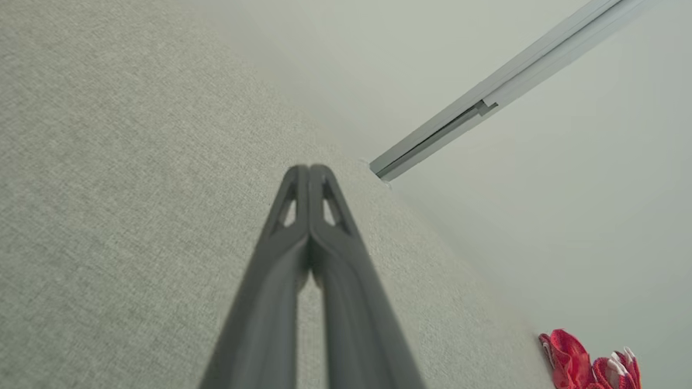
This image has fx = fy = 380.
Q: the point at [690, 241] or the point at [185, 284] nearer to camera
A: The point at [185, 284].
Q: Depth of the point at [46, 284] from the viewer, in cm? A rough figure will do. Spell it out.
A: Fifteen centimetres.
Q: Need depth of the point at [180, 247] from the camera. (Unit: cm) A rough figure will do. Spell it out.
A: Twenty-one centimetres.
